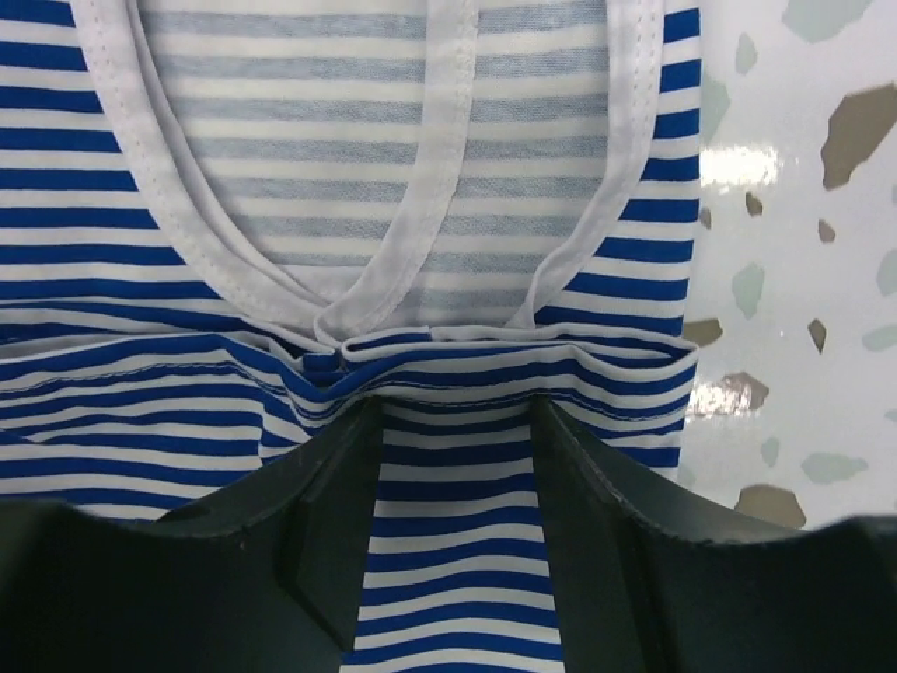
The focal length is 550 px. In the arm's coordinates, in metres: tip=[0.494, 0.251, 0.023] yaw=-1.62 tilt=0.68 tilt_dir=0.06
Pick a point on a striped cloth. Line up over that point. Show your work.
Striped cloth: pixel (150, 391)
Spot straight below the gripper: (454, 411)
Offset right in the picture ≈ -0.083 m
Offset up in the picture ≈ 0.005 m
Picture right, in the arm's axes = (cos(yaw), sin(yaw)) = (cos(-1.62), sin(-1.62)) = (-0.049, -0.999)
Picture up, in the arm's axes = (-sin(yaw), cos(yaw)) = (0.999, -0.049)
Move = offset right × picture right + offset up × picture up = -0.083 × (-0.049, -0.999) + 0.005 × (0.999, -0.049) = (0.009, 0.083) m
Target = tip + move = (0.494, 0.251) + (0.009, 0.083) = (0.503, 0.334) m
Length of the move = √(0.009² + 0.083²) = 0.083 m
Lined up to begin with (within 0.02 m)? 0.083 ≥ 0.02, so no
